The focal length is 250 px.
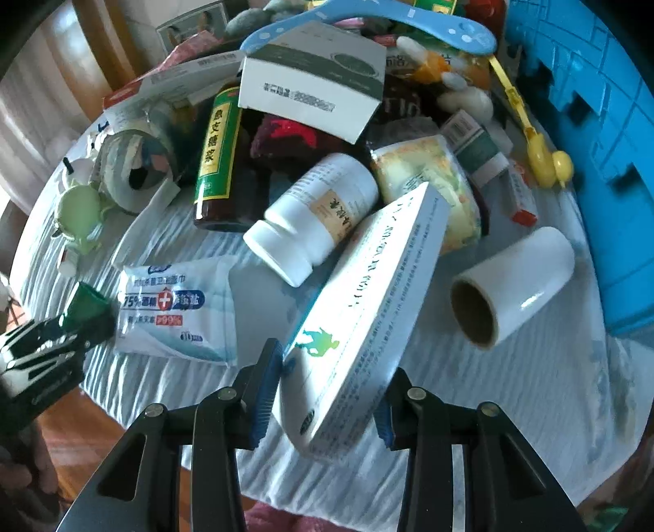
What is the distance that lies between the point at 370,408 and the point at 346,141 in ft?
0.445

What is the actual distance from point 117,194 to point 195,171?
0.272 ft

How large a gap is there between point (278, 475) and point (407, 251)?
137 millimetres

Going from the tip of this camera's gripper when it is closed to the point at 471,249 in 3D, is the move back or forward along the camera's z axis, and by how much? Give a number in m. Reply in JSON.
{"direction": "forward", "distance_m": 0.026}

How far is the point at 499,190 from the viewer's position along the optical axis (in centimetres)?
17.2

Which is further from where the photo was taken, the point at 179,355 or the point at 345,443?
the point at 179,355

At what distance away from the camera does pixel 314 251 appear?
0.423ft

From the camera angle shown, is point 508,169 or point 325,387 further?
point 508,169

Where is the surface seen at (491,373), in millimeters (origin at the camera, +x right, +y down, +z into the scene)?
(105, 58, 123)

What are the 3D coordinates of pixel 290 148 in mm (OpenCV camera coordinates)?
(-19, -76, 131)

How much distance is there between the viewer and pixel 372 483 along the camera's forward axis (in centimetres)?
10.6

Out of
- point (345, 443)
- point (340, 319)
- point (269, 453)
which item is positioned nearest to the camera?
point (345, 443)

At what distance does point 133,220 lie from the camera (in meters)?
0.195

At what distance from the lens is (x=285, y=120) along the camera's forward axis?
122 millimetres

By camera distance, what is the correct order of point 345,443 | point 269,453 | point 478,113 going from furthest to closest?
point 478,113 → point 269,453 → point 345,443

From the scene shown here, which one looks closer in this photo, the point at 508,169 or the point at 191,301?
the point at 191,301

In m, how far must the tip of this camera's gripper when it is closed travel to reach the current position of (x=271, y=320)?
0.039

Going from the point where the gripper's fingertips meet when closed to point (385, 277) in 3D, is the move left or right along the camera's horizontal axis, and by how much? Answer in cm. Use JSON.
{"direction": "right", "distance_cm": 2.1}

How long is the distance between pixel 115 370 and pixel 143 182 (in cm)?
18.9

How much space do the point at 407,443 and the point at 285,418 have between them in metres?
0.048

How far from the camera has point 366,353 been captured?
0.254 feet

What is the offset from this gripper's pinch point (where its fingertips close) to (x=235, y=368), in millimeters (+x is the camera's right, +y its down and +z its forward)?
(-53, 17, 9)

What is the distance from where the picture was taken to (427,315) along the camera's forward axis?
0.142 metres

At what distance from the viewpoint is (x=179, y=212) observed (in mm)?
190

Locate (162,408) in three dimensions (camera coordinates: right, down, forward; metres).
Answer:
(-0.053, 0.042, 0.063)

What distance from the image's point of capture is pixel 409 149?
13.1 cm

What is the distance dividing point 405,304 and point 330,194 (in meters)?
0.072
